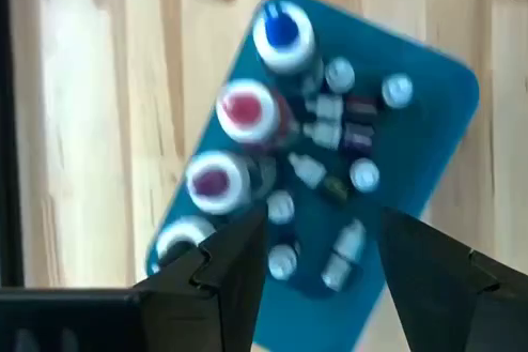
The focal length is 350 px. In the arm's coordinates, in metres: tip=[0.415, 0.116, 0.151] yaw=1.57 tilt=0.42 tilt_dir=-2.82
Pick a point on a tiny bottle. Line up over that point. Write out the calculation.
Tiny bottle: at (324, 182)
Where the gripper would land: (340, 200)
Gap right in the picture ≈ -0.010 m
Gap up in the picture ≈ 0.013 m
Picture right, in the arm's axes = (cos(yaw), sin(yaw)) = (cos(1.57), sin(1.57)) = (0.001, 1.000)
Picture up, in the arm's axes = (-sin(yaw), cos(yaw)) = (-1.000, 0.001)
Move = gap right · picture right + gap up · picture up = -0.010 · (0.001, 1.000) + 0.013 · (-1.000, 0.001) = (-0.013, -0.010) m
New position = tip + move = (0.415, 0.116) + (-0.013, -0.010) = (0.402, 0.106) m
Length of the move = √((-0.013)² + (-0.010)²) = 0.016 m
Lined up already (within 0.02 m)? 0.016 < 0.02, so yes
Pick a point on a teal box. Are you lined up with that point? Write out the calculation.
Teal box: at (312, 319)
Where the gripper would land: (340, 200)
Gap right in the picture ≈ -0.018 m
Gap up in the picture ≈ -0.076 m
Picture right, in the arm's axes = (cos(yaw), sin(yaw)) = (cos(1.57), sin(1.57)) = (0.001, 1.000)
Picture up, in the arm's axes = (-sin(yaw), cos(yaw)) = (-1.000, 0.001)
Move = gap right · picture right + gap up · picture up = -0.018 · (0.001, 1.000) + (-0.076) · (-1.000, 0.001) = (0.076, -0.018) m
New position = tip + move = (0.415, 0.116) + (0.076, -0.018) = (0.491, 0.098) m
Length of the move = √(0.076² + (-0.018)²) = 0.078 m
Lined up (within 0.02 m)? 0.078 ≥ 0.02, so no
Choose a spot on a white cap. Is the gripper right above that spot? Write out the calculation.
White cap: at (398, 86)
Where the gripper would land: (340, 200)
Gap right in the picture ≈ 0.035 m
Gap up in the picture ≈ 0.068 m
Picture right, in the arm's axes = (cos(yaw), sin(yaw)) = (cos(1.57), sin(1.57)) = (0.001, 1.000)
Picture up, in the arm's axes = (-sin(yaw), cos(yaw)) = (-1.000, 0.001)
Move = gap right · picture right + gap up · picture up = 0.035 · (0.001, 1.000) + 0.068 · (-1.000, 0.001) = (-0.068, 0.035) m
New position = tip + move = (0.415, 0.116) + (-0.068, 0.035) = (0.347, 0.151) m
Length of the move = √((-0.068)² + 0.035²) = 0.076 m
Lined up (within 0.02 m)? 0.076 ≥ 0.02, so no
